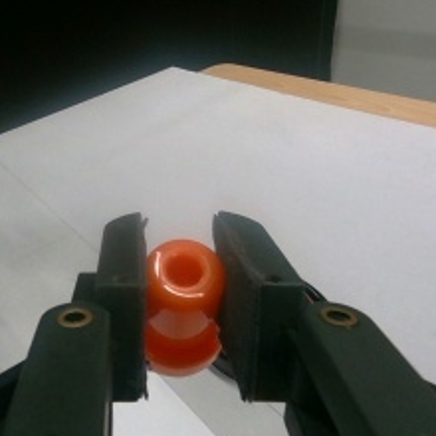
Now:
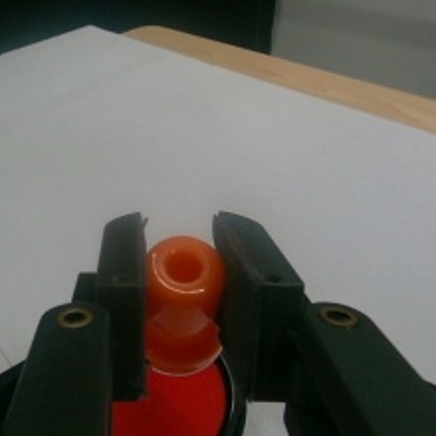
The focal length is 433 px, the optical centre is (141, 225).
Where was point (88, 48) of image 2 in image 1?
[173, 86]
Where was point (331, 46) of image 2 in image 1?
[394, 71]
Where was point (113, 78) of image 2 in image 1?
[200, 108]
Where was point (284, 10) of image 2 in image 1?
[343, 40]
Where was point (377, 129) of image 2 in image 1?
[434, 138]
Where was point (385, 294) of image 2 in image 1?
out of view
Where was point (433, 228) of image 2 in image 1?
out of view
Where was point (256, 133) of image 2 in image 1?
[327, 146]
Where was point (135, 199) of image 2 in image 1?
[232, 197]
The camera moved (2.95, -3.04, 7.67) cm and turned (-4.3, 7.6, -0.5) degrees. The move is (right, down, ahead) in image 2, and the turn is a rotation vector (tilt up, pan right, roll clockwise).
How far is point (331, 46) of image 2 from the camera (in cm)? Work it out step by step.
In image 1: (394, 71)
Lens distortion: small
Without the rotation = (394, 71) rotated by (4.3, -7.6, 0.5) degrees = (329, 47)
Disparity in x = 329 - 331 = -2 px, too small to triangulate
Estimated depth ≈ 148.2 cm
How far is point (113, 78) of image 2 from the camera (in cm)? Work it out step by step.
In image 1: (200, 108)
Lens distortion: small
Without the rotation = (200, 108) rotated by (4.3, -7.6, 0.5) degrees = (144, 74)
Disparity in x = 144 - 113 = 31 px
Pixels from centre = 144 - 141 = 3 px
Depth = (focal length × move right - pixels from centre × move ahead) / disparity = (433 × 2.95 - 3 × 7.67) / 31 = (1277.35 - 23.01) / 31 = 1254.34 / 31 = 40.5 cm
